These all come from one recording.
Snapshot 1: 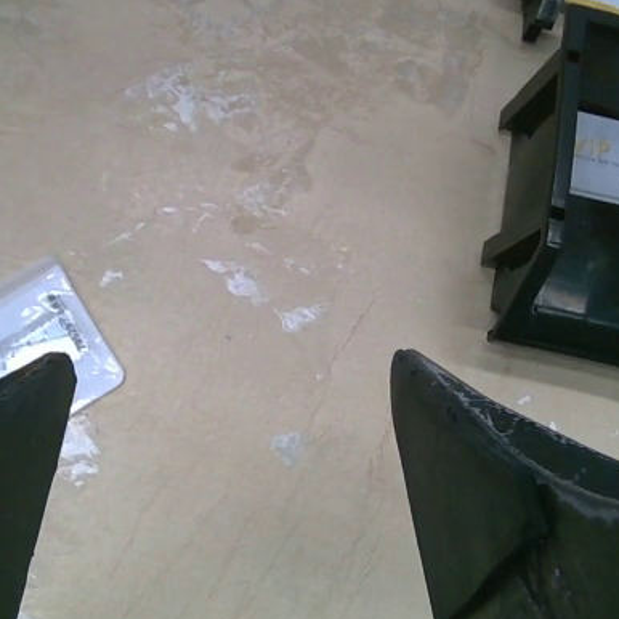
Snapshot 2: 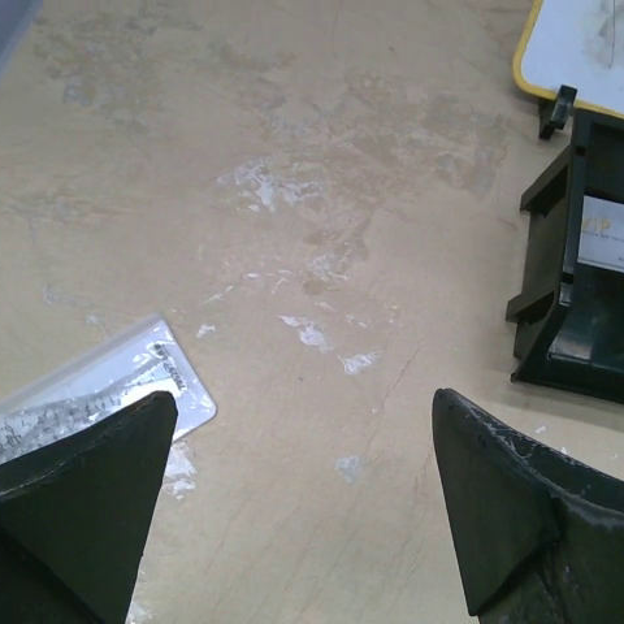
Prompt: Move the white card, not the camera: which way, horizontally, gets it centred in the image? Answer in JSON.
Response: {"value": "left"}

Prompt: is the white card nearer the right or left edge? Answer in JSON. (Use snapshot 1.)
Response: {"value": "right"}

